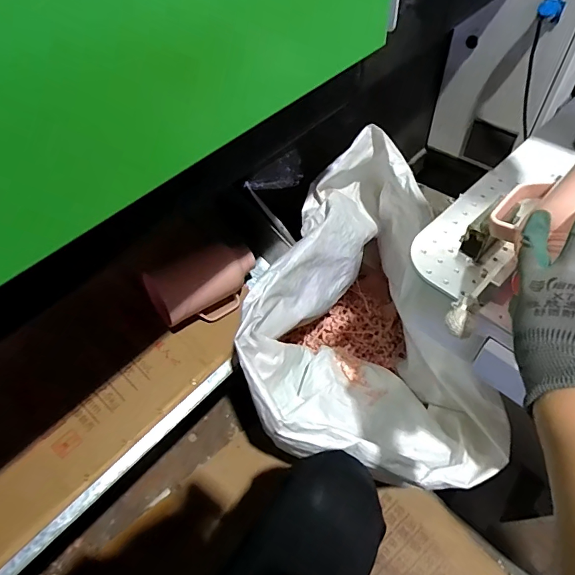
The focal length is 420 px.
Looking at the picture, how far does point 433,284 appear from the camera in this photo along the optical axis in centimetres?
51.8

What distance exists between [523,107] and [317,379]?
95.5cm

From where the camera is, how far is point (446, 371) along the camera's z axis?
76.4 centimetres

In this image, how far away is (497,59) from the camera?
3.708 feet

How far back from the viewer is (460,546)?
31.79 inches

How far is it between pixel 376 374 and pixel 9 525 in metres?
0.72

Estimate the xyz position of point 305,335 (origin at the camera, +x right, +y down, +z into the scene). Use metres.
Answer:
(0.048, 0.131, 1.139)

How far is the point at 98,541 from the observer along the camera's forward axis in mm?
845

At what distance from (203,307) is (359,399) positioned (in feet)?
1.22

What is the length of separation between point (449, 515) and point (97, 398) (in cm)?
73.9

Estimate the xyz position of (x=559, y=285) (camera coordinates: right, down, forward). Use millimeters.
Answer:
(228, -2, 352)

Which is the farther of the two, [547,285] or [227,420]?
[227,420]

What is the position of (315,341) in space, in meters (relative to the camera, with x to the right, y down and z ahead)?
(0.073, 0.142, 1.098)

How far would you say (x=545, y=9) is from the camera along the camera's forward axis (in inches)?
39.75

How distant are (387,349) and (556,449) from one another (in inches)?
29.01

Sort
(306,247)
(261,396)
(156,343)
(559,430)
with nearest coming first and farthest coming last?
(559,430) < (261,396) < (306,247) < (156,343)

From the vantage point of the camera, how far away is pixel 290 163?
0.90 meters

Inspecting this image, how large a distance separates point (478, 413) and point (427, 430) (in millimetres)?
97

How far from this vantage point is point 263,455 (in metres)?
0.93

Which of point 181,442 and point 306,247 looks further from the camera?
point 181,442

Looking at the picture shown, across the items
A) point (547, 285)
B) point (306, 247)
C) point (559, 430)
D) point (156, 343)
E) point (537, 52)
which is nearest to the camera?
point (559, 430)

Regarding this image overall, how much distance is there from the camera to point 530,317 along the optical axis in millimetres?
364

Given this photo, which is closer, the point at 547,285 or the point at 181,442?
the point at 547,285
